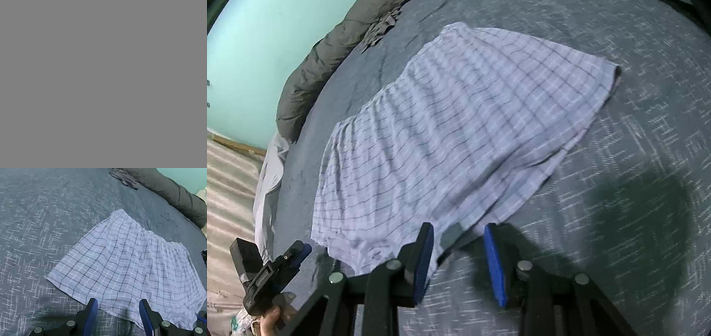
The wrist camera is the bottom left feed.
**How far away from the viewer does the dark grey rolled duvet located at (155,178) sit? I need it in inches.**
About 25.6 inches

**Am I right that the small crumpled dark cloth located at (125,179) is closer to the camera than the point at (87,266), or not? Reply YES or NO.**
NO

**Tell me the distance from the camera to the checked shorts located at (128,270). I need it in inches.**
About 7.7 inches

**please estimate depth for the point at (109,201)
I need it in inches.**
About 12.5 inches

